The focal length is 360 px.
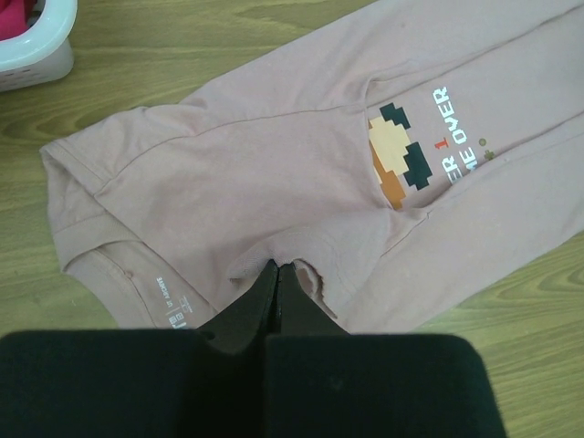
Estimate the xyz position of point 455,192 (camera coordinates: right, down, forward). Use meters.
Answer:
(0.150, -0.029, 0.330)

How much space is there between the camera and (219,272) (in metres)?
0.294

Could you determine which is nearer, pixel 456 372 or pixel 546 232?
pixel 456 372

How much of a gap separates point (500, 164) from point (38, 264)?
408 mm

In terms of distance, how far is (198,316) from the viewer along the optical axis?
0.291m

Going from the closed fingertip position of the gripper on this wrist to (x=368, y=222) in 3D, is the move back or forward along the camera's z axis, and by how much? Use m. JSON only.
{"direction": "forward", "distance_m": 0.143}

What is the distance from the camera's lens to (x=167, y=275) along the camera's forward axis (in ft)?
0.941

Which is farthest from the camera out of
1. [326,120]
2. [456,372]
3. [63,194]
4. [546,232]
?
[546,232]

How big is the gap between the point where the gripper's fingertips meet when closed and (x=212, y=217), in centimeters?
15.6

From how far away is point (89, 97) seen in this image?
0.278m

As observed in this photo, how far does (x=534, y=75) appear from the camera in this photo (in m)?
0.348

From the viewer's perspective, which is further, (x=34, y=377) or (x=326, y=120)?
(x=326, y=120)

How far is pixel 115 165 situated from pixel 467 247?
310 millimetres

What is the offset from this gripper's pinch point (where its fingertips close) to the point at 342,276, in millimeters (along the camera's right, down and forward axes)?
(42, 21, 118)

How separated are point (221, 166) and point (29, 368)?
0.873 ft

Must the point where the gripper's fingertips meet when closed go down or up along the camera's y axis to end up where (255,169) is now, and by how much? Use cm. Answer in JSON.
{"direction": "up", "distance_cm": 6.3}

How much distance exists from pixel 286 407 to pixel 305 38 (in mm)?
327

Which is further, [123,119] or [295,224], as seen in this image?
[295,224]

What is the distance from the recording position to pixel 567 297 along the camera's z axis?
35.5 centimetres

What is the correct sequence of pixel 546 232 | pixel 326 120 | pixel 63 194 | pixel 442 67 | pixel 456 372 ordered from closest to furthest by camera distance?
pixel 456 372, pixel 63 194, pixel 326 120, pixel 442 67, pixel 546 232

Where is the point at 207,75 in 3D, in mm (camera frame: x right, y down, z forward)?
(-72, -123, 295)

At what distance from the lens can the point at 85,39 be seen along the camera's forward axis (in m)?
0.278

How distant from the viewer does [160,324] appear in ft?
0.932

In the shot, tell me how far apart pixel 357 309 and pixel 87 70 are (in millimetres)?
296

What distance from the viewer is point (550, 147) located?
0.350 metres

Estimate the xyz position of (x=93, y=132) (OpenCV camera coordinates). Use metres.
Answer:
(-0.148, -0.067, 0.261)

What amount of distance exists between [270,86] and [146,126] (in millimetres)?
105
